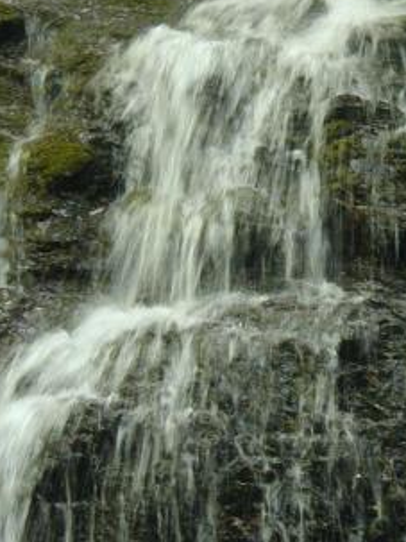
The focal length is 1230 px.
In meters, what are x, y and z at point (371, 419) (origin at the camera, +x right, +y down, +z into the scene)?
(1.15, 1.01, 8.44)

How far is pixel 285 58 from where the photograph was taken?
11284 mm

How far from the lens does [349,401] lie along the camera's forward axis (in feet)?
28.0

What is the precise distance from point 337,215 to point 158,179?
1824 millimetres

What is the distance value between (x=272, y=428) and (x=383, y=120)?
3283 millimetres

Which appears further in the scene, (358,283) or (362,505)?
(358,283)

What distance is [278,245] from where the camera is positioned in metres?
10.1

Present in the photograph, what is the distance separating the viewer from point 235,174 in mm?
10652

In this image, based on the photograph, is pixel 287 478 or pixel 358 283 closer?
pixel 287 478

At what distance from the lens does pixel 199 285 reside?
1005 centimetres

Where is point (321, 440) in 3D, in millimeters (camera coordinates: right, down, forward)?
(800, 1149, 8370)

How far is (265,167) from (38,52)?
11.6 ft

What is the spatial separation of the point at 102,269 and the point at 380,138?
260 centimetres

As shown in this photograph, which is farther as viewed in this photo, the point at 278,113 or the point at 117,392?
the point at 278,113

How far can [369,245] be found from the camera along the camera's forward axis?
9875 mm

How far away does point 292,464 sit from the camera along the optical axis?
27.3 ft

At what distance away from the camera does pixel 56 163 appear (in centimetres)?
1118

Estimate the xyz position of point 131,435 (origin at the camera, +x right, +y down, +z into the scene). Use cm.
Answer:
(-49, 114, 860)

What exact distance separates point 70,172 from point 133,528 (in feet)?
12.7

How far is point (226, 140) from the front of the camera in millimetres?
11002

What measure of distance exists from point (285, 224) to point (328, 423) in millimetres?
2196
